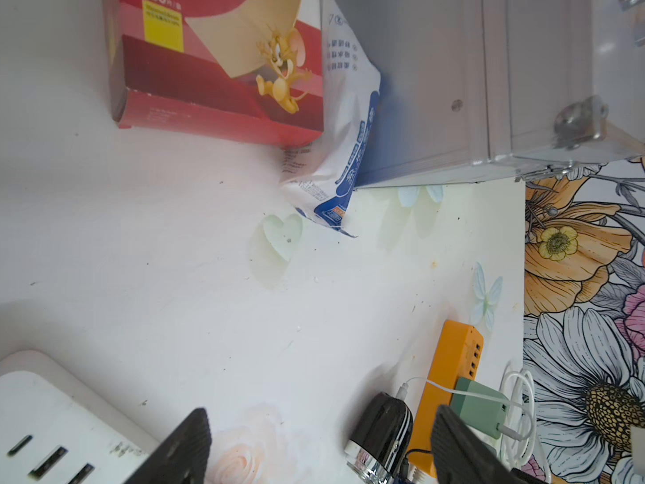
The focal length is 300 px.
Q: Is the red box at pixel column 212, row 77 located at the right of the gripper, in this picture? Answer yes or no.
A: No.
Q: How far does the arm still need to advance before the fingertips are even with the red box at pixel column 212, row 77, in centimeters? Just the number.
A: 9.8
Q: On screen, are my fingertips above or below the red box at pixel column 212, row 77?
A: Below.
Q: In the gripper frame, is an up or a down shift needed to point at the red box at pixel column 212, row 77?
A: up
